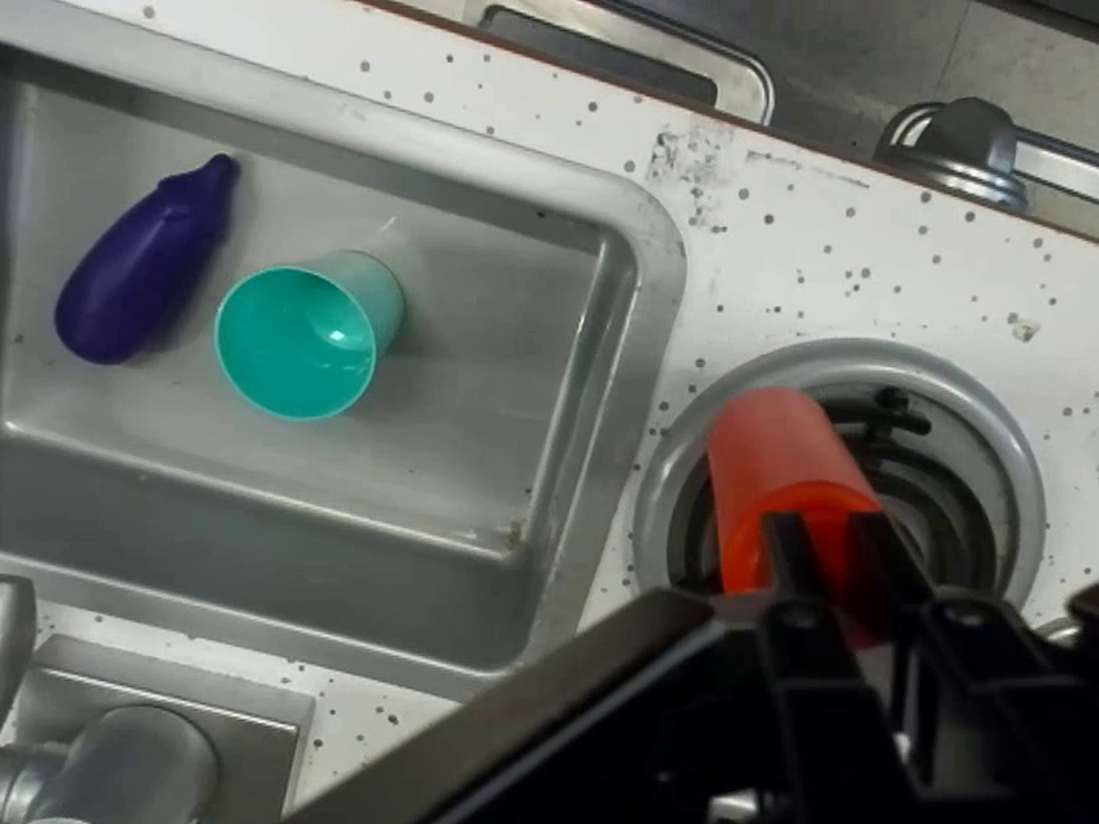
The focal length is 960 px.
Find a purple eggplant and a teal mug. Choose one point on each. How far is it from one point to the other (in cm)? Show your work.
Purple eggplant: pixel (143, 275), depth ≈ 33.5 cm
Teal mug: pixel (305, 340), depth ≈ 32.7 cm
Offset across the image ≈ 6.4 cm
Depth offset = 33.5 - 32.7 = 0.8 cm
Distance = √(offset across the image² + depth offset²) = √(6.4² + 0.8²) = 6.4 cm
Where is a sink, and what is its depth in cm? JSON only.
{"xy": [461, 392], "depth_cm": 36.6}
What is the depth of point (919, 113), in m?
0.388
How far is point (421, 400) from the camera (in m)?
0.367
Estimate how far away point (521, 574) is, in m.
0.373
